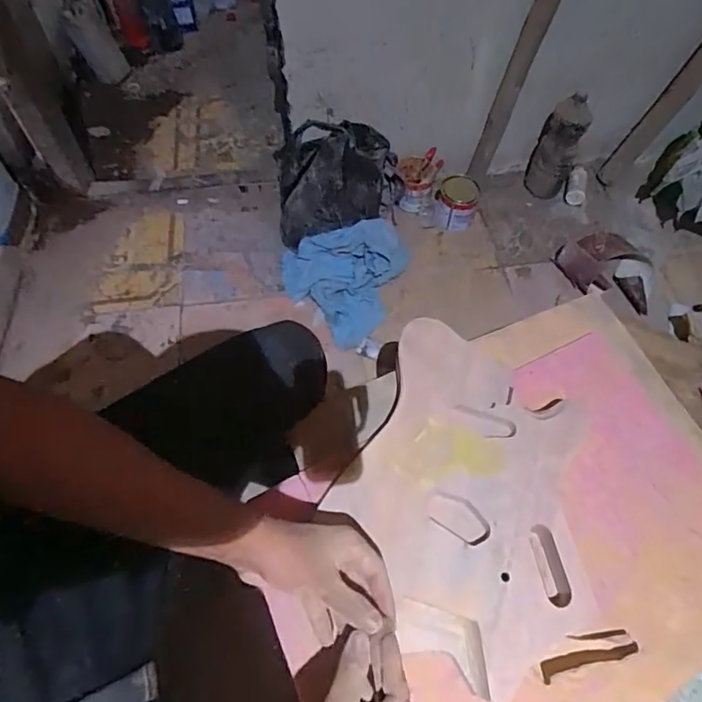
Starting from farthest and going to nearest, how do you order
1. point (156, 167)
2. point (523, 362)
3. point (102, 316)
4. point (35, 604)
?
1. point (156, 167)
2. point (102, 316)
3. point (523, 362)
4. point (35, 604)

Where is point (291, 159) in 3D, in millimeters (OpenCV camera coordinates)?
(-126, -417, 1090)

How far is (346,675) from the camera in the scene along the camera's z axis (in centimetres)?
43.7

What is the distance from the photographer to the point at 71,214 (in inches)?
53.01

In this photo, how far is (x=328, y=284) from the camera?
120.3 cm

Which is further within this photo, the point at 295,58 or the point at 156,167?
the point at 156,167

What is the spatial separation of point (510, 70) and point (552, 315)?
28.01 inches

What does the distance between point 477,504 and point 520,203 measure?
1040 mm

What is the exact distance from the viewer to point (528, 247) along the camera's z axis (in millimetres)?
1331

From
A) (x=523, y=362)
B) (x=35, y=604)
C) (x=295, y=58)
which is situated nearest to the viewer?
(x=35, y=604)

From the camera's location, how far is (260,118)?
4.927 ft

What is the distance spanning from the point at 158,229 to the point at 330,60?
60.0 cm

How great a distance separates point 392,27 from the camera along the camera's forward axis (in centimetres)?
109.4

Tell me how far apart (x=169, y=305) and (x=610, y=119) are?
1.272m

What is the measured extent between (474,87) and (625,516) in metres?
1.067

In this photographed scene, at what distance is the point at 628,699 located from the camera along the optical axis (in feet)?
1.761

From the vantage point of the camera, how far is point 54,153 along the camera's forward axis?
122.7cm

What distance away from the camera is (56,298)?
123.2cm

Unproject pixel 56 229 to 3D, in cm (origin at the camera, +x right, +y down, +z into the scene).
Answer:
(-72.6, -31.0, 133.1)

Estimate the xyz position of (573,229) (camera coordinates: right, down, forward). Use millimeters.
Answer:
(624, -342, 1365)

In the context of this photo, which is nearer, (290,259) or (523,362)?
(523,362)

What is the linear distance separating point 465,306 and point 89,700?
0.997 metres

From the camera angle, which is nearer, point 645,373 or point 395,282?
point 645,373
